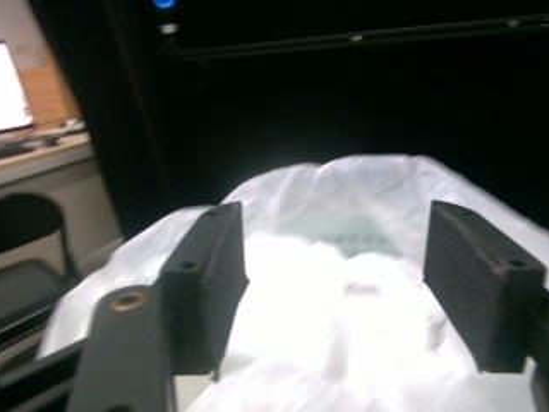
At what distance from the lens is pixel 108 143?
1459mm

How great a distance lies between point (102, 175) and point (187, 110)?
424 mm

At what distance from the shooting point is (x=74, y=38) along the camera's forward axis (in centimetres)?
128.9

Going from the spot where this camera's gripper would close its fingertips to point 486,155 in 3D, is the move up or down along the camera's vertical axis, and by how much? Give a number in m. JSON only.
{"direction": "up", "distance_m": 0.157}

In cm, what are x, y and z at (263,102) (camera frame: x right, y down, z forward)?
(-3.9, -38.2, 137.7)

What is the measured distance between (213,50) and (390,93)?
27.01 inches

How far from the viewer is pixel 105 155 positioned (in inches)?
57.50

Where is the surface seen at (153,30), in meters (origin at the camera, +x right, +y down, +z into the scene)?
(-0.475, -0.695, 1.500)

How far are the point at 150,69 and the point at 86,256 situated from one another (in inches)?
35.81

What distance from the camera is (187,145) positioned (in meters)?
1.63

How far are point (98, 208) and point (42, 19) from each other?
0.81 meters

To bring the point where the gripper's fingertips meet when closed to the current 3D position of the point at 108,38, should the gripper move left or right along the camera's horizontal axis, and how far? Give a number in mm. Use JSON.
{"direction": "left", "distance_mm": 607}

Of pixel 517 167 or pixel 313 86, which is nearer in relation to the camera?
pixel 517 167

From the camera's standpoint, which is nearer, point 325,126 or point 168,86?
point 325,126

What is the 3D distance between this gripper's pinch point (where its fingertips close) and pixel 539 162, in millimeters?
1143

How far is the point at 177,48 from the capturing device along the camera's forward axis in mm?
1495

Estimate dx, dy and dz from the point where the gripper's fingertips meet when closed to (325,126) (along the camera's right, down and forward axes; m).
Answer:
(0.159, -0.284, 1.171)

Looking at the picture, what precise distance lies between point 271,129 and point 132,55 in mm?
596

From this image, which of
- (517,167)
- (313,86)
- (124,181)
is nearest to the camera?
(517,167)

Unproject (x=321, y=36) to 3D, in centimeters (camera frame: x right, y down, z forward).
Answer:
(15.2, -54.0, 117.9)

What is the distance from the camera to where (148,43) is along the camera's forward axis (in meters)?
1.48

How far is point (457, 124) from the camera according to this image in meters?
1.07

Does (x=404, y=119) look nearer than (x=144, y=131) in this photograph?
Yes

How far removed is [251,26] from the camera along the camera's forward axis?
1.30 meters

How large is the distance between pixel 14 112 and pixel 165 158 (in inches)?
26.99

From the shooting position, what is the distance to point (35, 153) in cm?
153.3

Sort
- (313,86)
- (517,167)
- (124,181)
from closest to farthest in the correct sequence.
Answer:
(517,167)
(313,86)
(124,181)
